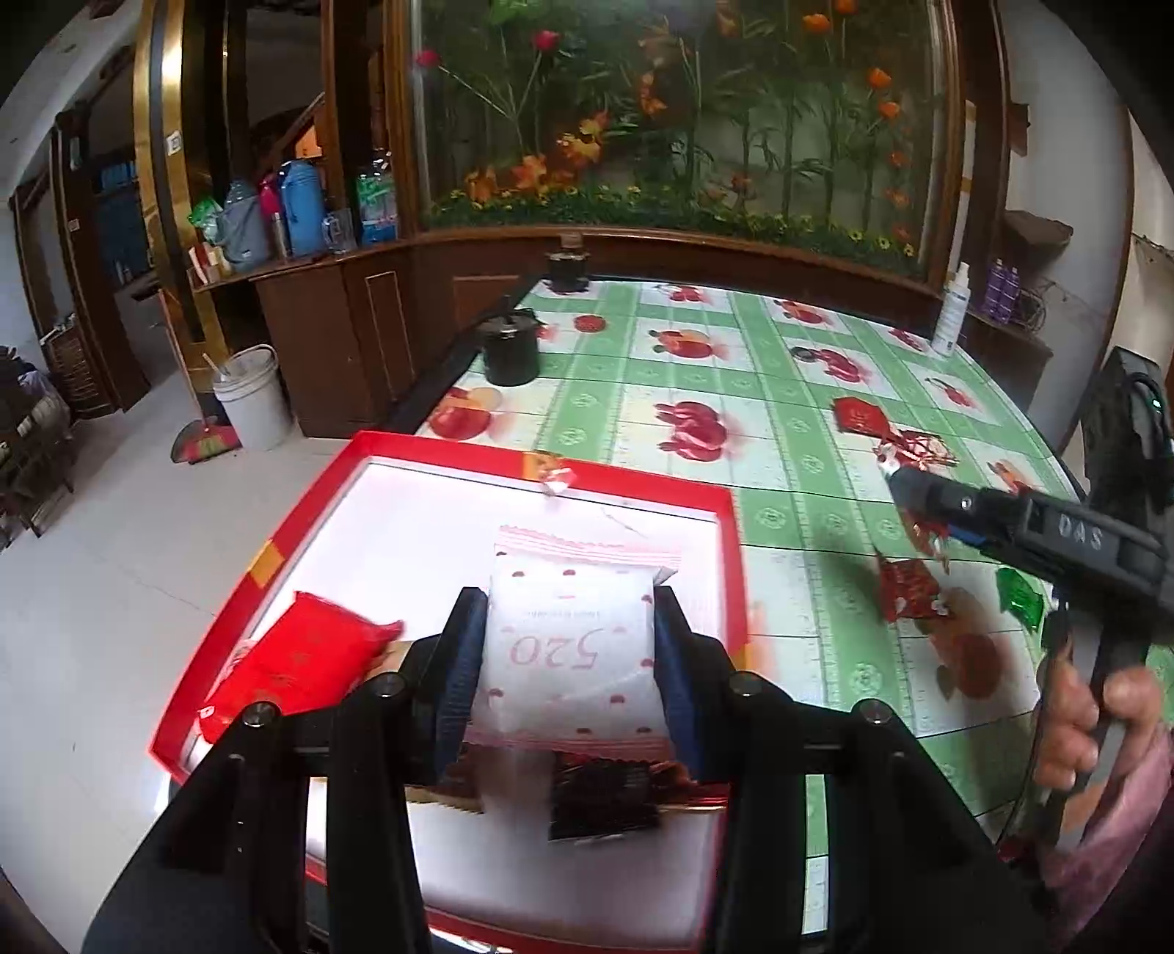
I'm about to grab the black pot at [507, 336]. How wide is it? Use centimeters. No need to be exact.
Roughly 5 centimeters.

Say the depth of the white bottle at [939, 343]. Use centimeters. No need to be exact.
It's roughly 57 centimeters from the lens.

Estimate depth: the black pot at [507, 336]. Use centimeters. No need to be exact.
41 centimeters or so.

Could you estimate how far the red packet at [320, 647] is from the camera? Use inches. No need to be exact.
Close to 7 inches.

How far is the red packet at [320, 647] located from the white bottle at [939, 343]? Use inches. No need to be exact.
Estimated: 36 inches.

